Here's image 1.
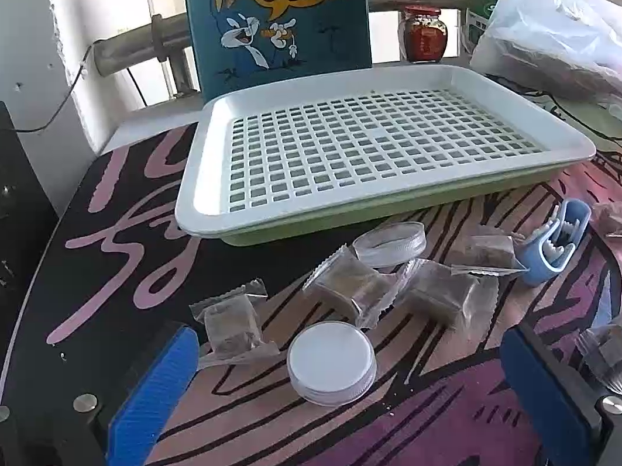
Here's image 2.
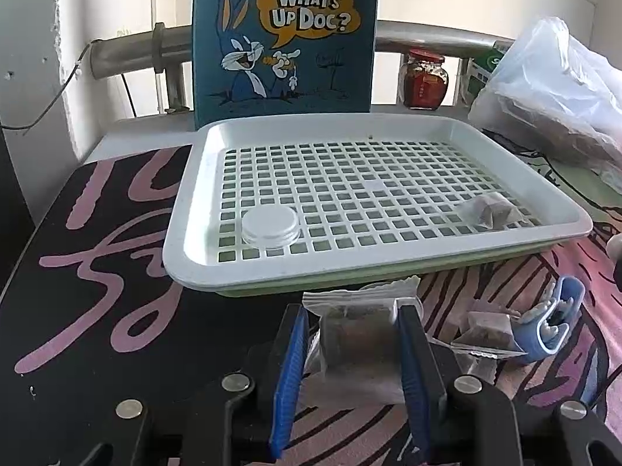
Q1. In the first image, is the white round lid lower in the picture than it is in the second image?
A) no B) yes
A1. B)

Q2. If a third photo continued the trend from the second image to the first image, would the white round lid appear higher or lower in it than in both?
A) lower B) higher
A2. A)

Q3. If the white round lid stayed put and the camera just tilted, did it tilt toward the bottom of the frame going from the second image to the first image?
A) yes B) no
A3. B)

